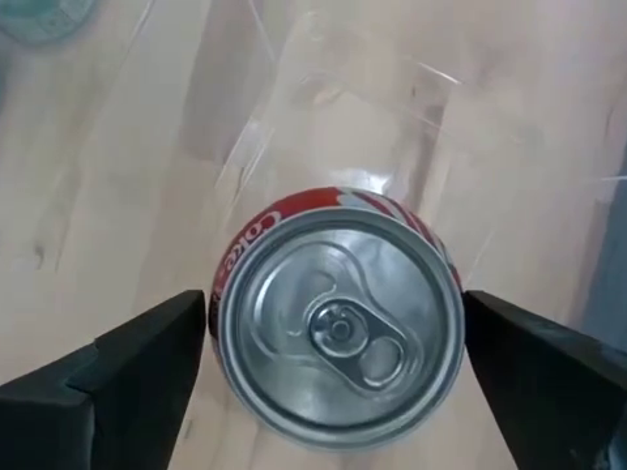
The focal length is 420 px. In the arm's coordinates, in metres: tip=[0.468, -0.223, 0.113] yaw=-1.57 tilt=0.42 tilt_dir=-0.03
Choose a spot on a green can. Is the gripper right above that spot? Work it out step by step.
Green can: at (38, 21)
Where the gripper would land: (332, 307)
Offset right in the picture ≈ -0.146 m
Offset up in the picture ≈ 0.139 m
Picture right, in the arm's axes = (cos(yaw), sin(yaw)) = (cos(-1.57), sin(-1.57)) = (0.001, -1.000)
Picture up, in the arm's axes = (-sin(yaw), cos(yaw)) = (1.000, 0.001)
Move = offset right × picture right + offset up × picture up = -0.146 × (0.001, -1.000) + 0.139 × (1.000, 0.001) = (0.139, 0.146) m
Goal = tip + move = (0.468, -0.223) + (0.139, 0.146) = (0.607, -0.077) m
Length of the move = √(0.139² + 0.146²) = 0.202 m
Lined up (within 0.02 m)? 0.202 ≥ 0.02, so no
